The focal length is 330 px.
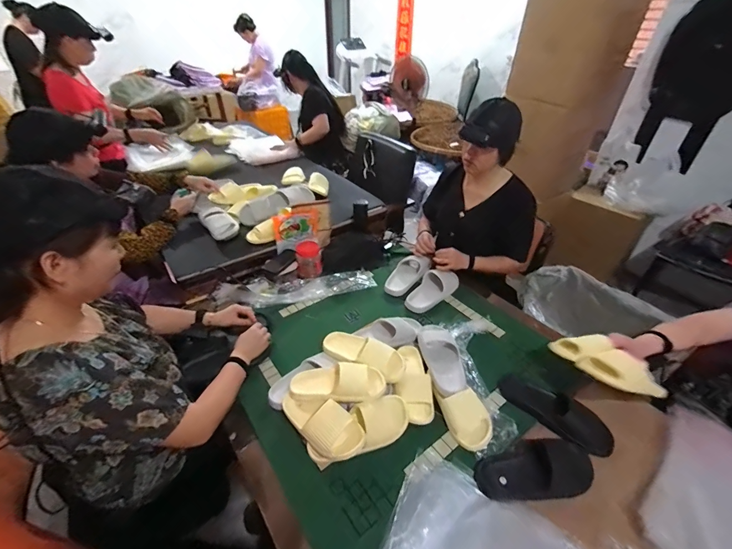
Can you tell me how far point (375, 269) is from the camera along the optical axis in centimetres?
127.8

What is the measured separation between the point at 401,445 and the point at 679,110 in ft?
6.781

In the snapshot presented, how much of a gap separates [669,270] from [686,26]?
3.665 ft

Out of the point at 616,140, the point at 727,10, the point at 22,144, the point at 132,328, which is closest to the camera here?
the point at 132,328

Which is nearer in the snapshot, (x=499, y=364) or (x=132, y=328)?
(x=132, y=328)

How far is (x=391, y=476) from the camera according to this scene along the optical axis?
721mm

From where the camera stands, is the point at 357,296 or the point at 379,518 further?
the point at 357,296

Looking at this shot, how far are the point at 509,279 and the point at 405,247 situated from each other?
446 millimetres

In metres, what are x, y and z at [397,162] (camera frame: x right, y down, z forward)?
(0.166, -0.594, 1.767)

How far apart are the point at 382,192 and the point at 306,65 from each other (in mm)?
841

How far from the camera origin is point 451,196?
1.279m

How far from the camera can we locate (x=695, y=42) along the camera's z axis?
151.3 centimetres

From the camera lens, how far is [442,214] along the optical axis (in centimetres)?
129.8

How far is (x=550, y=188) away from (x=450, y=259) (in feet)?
3.351

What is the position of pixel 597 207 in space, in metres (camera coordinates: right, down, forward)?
(1.191, -0.344, 1.717)

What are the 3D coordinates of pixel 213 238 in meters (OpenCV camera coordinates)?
(-0.573, -0.136, 1.253)

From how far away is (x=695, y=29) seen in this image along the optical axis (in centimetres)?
149.4

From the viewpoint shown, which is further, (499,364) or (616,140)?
(616,140)

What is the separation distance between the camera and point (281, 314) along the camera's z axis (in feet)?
3.729

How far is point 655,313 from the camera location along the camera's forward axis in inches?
41.72

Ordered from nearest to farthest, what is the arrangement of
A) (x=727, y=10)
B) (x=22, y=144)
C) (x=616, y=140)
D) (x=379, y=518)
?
(x=379, y=518) < (x=22, y=144) < (x=727, y=10) < (x=616, y=140)

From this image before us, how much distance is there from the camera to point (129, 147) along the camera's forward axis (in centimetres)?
168.3

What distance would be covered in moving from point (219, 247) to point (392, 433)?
90.2 centimetres
